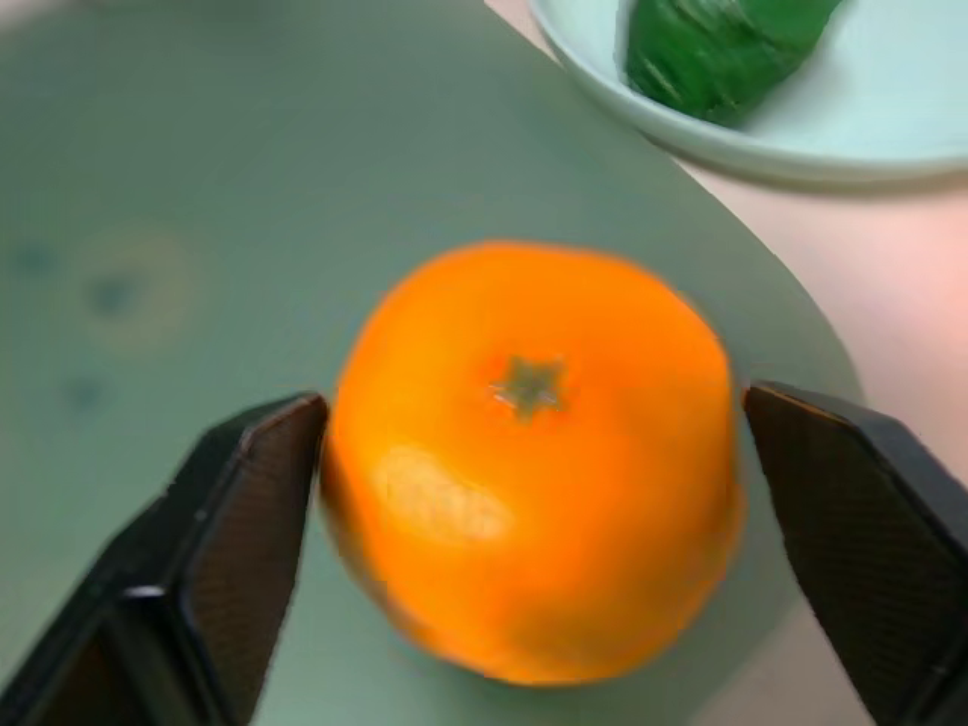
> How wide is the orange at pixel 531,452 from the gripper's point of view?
59 millimeters
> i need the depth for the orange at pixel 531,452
80 millimeters
